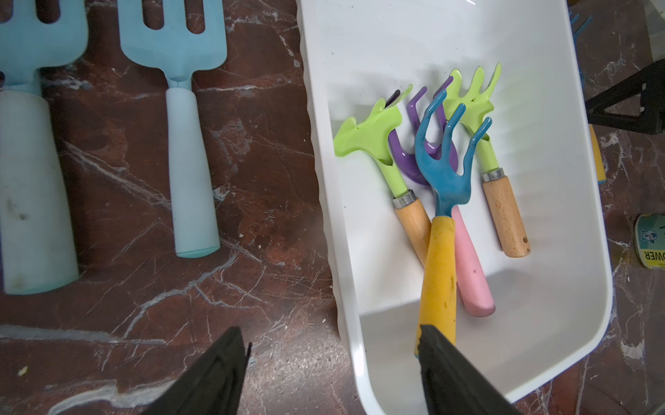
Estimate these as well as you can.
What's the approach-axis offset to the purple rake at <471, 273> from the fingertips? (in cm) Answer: 10.2 cm
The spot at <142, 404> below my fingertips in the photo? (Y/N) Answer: Y
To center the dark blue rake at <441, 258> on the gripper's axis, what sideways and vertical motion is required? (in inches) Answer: Right 3.3 in / down 1.0 in
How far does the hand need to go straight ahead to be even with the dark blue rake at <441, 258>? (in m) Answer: 0.080 m
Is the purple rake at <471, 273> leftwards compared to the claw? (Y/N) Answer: N
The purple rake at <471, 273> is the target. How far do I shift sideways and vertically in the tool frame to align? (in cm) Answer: Right 12.8 cm / down 5.9 cm
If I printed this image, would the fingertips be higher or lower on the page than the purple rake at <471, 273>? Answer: Lower
